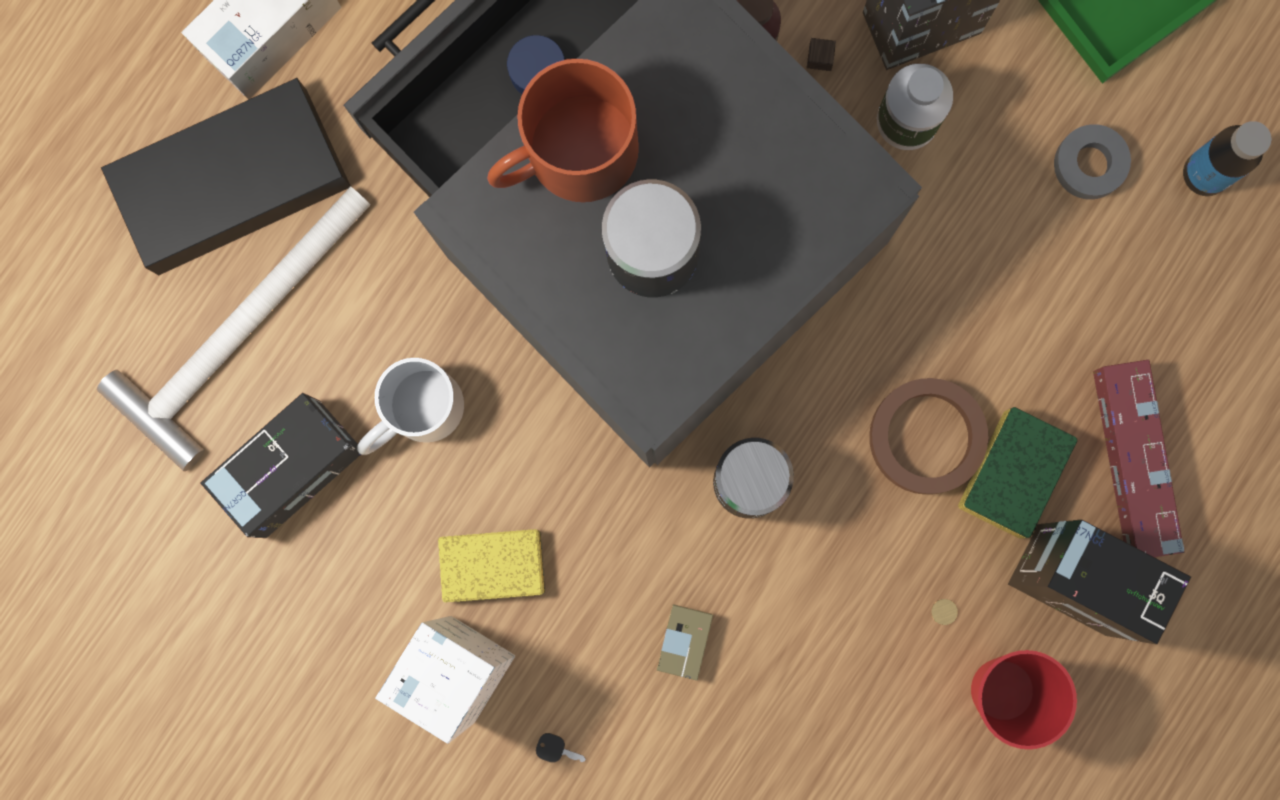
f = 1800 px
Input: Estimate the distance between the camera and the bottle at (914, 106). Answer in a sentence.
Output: Its depth is about 157 centimeters.
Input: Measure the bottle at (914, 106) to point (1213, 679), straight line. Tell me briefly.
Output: Around 58 centimeters, point to point.
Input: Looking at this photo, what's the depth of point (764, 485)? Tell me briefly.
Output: Around 152 centimeters.
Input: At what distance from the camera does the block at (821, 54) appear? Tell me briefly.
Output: Roughly 165 centimeters from the viewpoint.
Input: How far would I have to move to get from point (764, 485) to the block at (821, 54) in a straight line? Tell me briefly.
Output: About 42 centimeters.
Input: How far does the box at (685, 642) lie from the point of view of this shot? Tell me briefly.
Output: 160 centimeters, roughly.
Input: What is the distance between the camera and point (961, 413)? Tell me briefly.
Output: Close to 164 centimeters.
